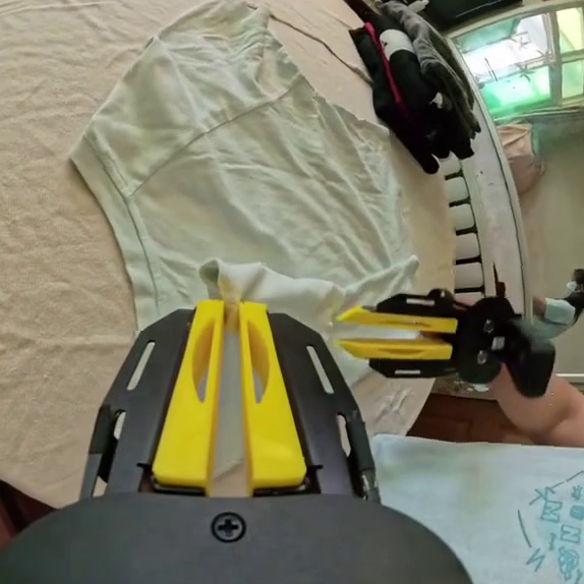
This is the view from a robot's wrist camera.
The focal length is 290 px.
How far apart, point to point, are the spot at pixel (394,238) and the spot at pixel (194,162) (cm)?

Around 40.8 centimetres.

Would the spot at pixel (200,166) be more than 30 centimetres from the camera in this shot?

Nope.

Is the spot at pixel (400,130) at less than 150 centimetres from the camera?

Yep.

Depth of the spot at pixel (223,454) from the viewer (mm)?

Around 230 millimetres.

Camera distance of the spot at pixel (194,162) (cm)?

Around 22.6 centimetres.

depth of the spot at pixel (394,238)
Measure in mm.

Around 526 millimetres.

